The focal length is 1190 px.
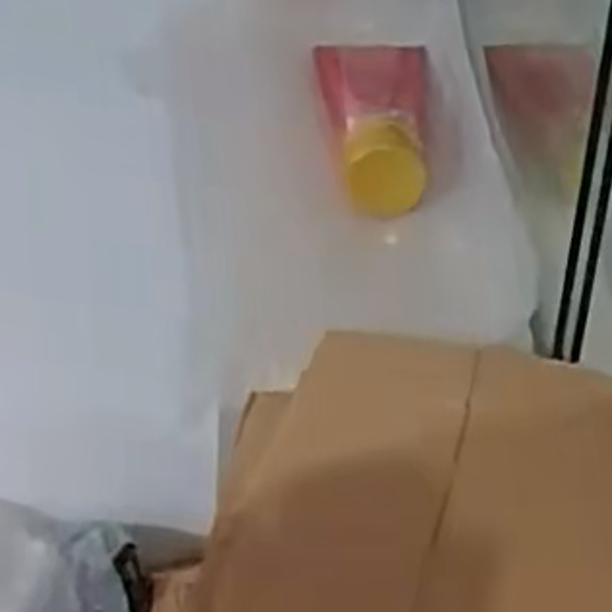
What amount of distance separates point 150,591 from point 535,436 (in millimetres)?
988

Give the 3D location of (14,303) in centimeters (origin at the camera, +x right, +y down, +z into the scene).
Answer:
(-38.0, -0.4, 160.3)

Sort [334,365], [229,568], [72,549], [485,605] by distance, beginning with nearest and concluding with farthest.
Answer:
[485,605], [229,568], [334,365], [72,549]

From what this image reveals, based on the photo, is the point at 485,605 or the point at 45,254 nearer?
the point at 485,605

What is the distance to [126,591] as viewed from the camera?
55.88 inches

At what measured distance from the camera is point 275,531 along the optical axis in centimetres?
49.7

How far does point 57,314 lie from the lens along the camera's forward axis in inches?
62.26

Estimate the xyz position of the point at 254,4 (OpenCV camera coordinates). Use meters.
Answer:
(-0.042, -0.251, 0.994)

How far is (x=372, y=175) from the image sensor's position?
2.200 ft

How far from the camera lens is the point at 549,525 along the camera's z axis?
0.474 meters

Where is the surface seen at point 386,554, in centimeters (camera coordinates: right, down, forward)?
(3.2, 9.7, 46.3)

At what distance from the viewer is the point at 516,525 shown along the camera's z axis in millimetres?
474

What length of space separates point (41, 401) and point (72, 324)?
0.165 m

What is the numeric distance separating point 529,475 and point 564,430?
0.030m

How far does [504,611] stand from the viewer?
1.458 ft

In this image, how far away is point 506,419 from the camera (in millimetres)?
519

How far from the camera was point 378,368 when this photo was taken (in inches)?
21.01

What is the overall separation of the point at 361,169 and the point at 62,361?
1.040m

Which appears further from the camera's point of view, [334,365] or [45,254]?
[45,254]

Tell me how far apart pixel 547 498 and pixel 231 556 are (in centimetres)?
13.2

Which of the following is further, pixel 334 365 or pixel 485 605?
pixel 334 365

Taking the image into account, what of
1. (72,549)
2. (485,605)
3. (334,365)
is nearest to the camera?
(485,605)

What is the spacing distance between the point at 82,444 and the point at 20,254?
1.035 ft
